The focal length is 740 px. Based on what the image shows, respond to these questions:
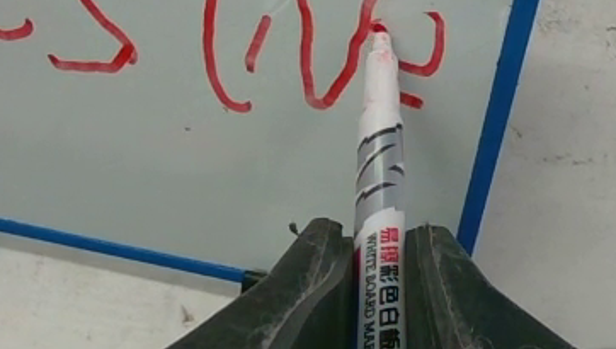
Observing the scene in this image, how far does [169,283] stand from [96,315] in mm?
28

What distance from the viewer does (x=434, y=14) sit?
18.1 cm

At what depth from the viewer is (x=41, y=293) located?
11.21 inches

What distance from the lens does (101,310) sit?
11.09 inches

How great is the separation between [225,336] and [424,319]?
2.6cm

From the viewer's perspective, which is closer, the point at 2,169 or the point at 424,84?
the point at 424,84

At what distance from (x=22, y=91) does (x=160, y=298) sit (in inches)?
3.65

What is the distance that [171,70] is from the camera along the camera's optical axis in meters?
0.211

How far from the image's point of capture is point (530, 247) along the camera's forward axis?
0.902ft

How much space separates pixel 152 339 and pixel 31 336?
1.72 inches

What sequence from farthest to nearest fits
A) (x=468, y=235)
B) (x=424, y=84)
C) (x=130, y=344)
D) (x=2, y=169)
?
1. (x=130, y=344)
2. (x=2, y=169)
3. (x=468, y=235)
4. (x=424, y=84)

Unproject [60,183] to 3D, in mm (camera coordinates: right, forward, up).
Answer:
(-78, 248, -2)

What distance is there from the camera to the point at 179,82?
0.213 metres

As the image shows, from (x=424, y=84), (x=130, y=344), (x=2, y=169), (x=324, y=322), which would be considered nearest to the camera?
(x=324, y=322)

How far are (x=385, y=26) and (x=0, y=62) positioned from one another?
0.115 meters

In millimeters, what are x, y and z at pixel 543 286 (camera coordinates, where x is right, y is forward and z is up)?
(89, 271, -42)

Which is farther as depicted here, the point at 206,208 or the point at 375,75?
the point at 206,208

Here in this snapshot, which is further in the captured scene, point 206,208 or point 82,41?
point 206,208

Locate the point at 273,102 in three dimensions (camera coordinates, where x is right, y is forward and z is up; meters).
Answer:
(-0.009, 0.209, 0.020)

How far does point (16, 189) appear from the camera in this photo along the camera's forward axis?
25.5 cm

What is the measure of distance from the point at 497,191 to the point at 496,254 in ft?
0.080

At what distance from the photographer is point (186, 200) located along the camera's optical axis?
0.786 ft

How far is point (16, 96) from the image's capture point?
0.758 ft
